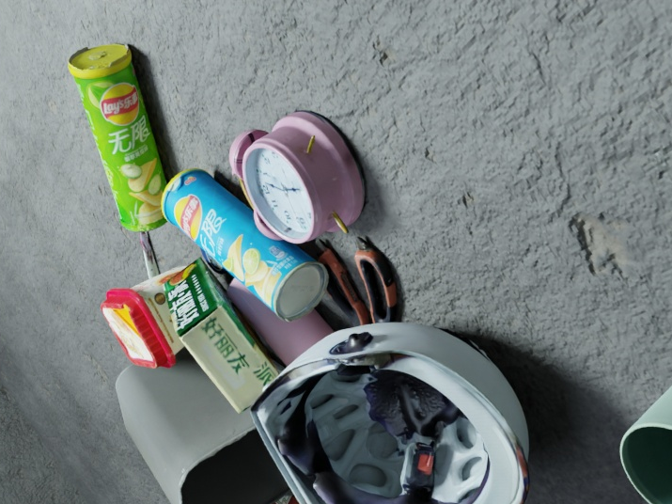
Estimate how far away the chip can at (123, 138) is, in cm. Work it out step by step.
Edges: (95, 46), (155, 228)
True span parallel to the image plane ≈ 22.7 cm
Span in pixels = sqrt((155 - 95)^2 + (228 - 46)^2) = 192 px
Focal length ≈ 860 px
Distance from the camera = focal length * true span / span in pixels = 860 * 22.7 / 192 = 101.7 cm
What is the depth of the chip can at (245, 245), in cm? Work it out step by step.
Edges: (167, 183), (317, 305)
True span parallel to the image plane ≈ 20.5 cm
Span in pixels = sqrt((317 - 167)^2 + (305 - 183)^2) = 193 px
Distance from the camera = focal length * true span / span in pixels = 860 * 20.5 / 193 = 91.3 cm
